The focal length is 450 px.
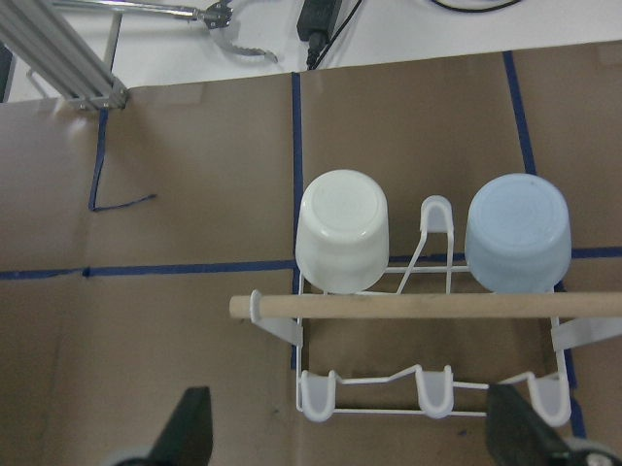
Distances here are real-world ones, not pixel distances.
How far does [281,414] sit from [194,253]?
0.606ft

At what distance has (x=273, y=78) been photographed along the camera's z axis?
53.4cm

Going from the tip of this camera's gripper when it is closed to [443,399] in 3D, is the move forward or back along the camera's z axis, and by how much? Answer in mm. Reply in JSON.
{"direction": "forward", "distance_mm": 89}

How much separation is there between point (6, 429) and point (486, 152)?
1.838 ft

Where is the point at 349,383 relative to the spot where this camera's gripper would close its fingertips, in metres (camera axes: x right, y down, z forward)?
(0.021, 0.080, 0.252)

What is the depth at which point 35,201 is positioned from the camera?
53.3 centimetres

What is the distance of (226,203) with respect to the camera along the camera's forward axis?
492mm

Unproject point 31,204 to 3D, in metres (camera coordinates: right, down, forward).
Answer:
(-0.332, -0.034, 0.532)

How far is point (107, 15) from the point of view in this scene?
0.718 metres

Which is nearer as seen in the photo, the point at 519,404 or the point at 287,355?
the point at 519,404

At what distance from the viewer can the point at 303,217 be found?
0.987 ft

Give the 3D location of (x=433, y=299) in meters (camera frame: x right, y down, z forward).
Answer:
(0.067, 0.037, 0.252)

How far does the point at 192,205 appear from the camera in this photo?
0.497 m

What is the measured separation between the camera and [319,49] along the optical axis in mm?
614

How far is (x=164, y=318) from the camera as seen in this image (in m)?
0.461

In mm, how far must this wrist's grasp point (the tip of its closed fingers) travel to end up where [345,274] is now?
156

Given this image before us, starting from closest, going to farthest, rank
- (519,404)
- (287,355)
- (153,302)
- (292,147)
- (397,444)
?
(519,404) → (397,444) → (287,355) → (153,302) → (292,147)

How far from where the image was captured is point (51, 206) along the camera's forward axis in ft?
1.728

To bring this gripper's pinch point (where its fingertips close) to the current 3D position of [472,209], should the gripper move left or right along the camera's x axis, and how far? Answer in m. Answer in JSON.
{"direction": "right", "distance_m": 0.096}

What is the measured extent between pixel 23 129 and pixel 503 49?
2.045 feet

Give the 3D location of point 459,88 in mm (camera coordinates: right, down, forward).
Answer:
(159, -157, 491)

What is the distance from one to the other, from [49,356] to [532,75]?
58.9 centimetres

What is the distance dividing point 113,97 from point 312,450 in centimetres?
44.4

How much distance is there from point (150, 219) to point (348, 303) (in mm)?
319

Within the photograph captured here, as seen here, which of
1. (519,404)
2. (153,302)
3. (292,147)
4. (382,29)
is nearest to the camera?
(519,404)

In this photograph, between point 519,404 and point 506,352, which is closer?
point 519,404

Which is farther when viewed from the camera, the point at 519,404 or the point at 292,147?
the point at 292,147
